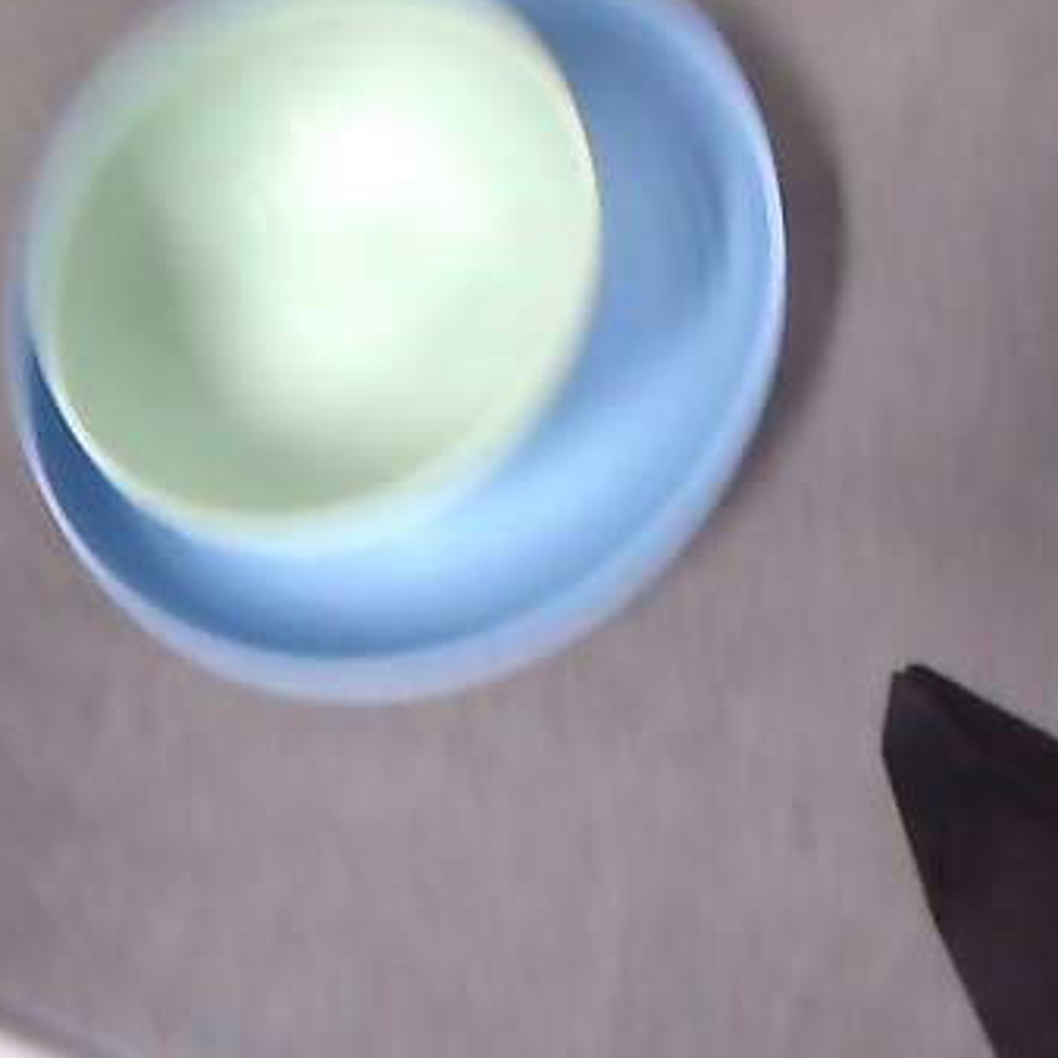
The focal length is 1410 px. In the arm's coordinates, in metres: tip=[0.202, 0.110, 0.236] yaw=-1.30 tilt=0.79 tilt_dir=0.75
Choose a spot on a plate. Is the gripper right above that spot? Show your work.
Plate: pixel (655, 411)
Going straight down, the gripper lands at: (773, 794)
Error right in the image ≈ -0.019 m
Error up in the image ≈ 0.086 m
Image right, in the arm's axes = (cos(yaw), sin(yaw)) = (cos(-1.30), sin(-1.30)) = (0.267, -0.964)
Image up, in the arm's axes = (-sin(yaw), cos(yaw)) = (0.964, 0.267)
Move = error right * image right + error up * image up = -0.019 * (0.267, -0.964) + 0.086 * (0.964, 0.267) = (0.078, 0.041) m
New position = tip + move = (0.202, 0.110) + (0.078, 0.041) = (0.280, 0.151) m
Distance to move = sqrt(0.078^2 + 0.041^2) = 0.088 m
Lined up (within 0.02 m)? 0.088 >= 0.02, so no
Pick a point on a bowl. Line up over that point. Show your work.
Bowl: pixel (314, 245)
Going straight down, the gripper lands at: (773, 794)
Error right in the image ≈ -0.103 m
Error up in the image ≈ 0.137 m
Image right, in the arm's axes = (cos(yaw), sin(yaw)) = (cos(-1.30), sin(-1.30)) = (0.267, -0.964)
Image up, in the arm's axes = (-sin(yaw), cos(yaw)) = (0.964, 0.267)
Move = error right * image right + error up * image up = -0.103 * (0.267, -0.964) + 0.137 * (0.964, 0.267) = (0.105, 0.136) m
New position = tip + move = (0.202, 0.110) + (0.105, 0.136) = (0.307, 0.246) m
Distance to move = sqrt(0.105^2 + 0.136^2) = 0.172 m
Lined up before moving (within 0.02 m)? 0.172 >= 0.02, so no
